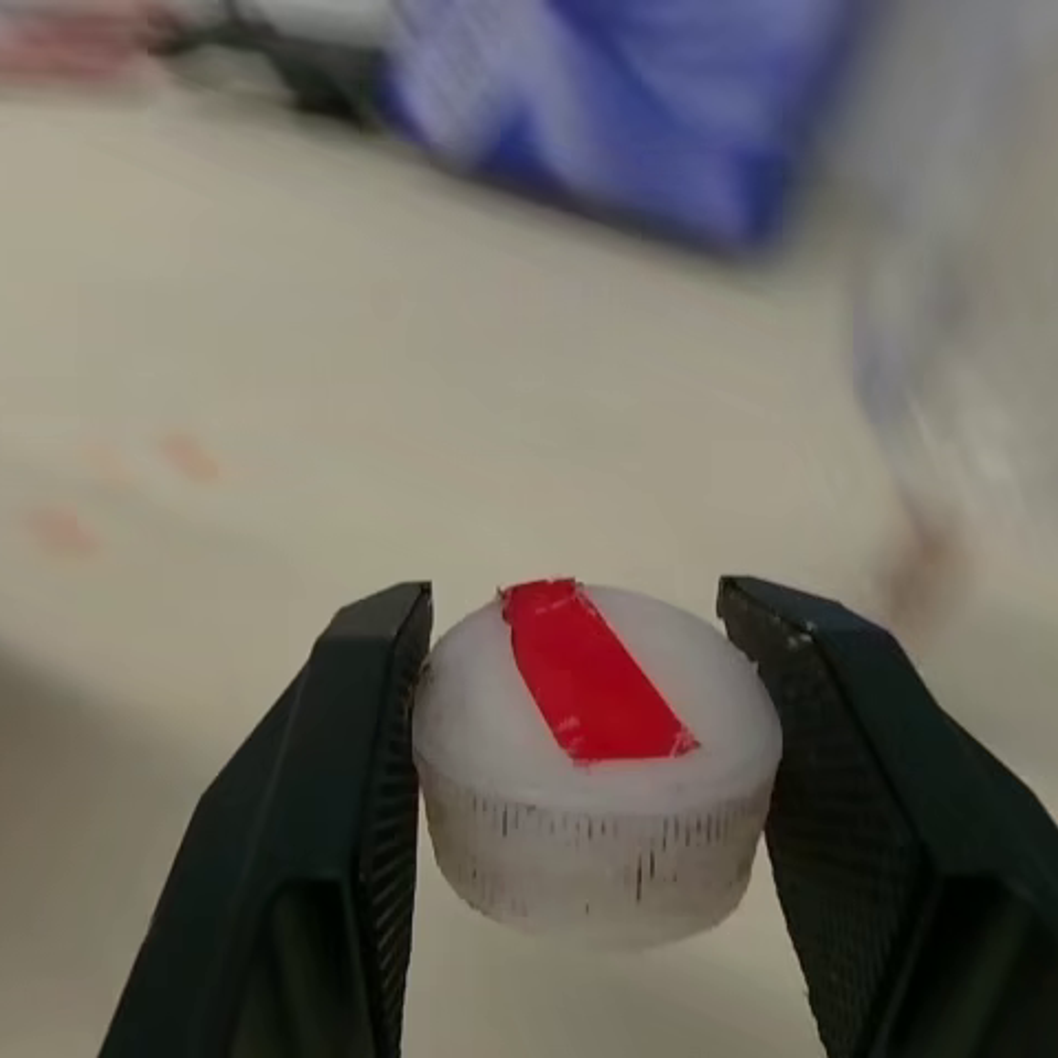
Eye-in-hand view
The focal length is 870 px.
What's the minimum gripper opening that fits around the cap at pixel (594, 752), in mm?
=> I'd put it at 32 millimeters.
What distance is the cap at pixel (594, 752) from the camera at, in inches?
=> Somewhere near 2.9 inches.
